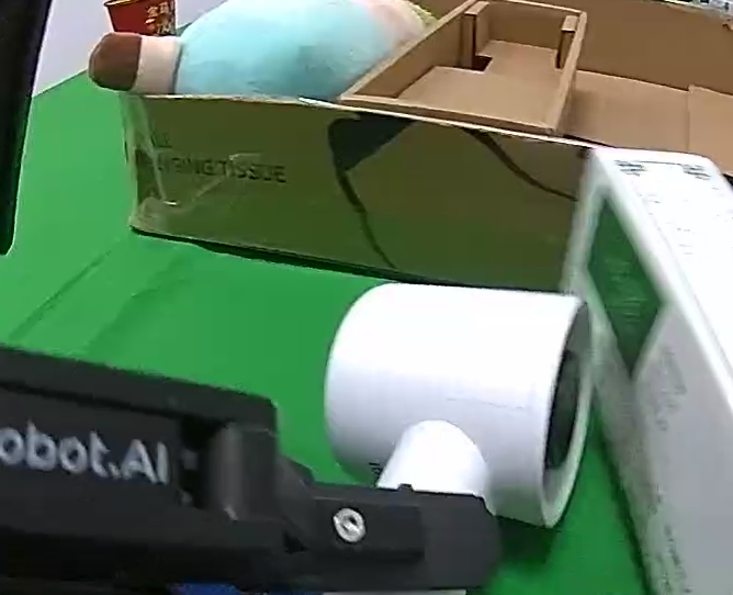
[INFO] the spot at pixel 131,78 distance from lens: 0.263 meters
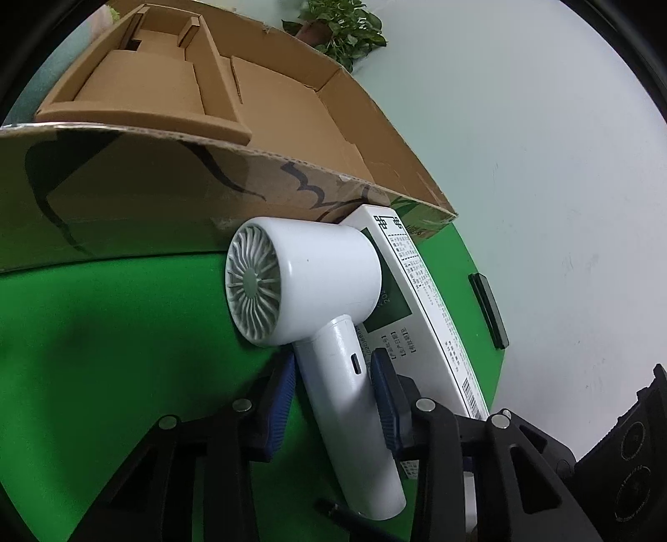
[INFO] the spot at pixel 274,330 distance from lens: 0.094 meters
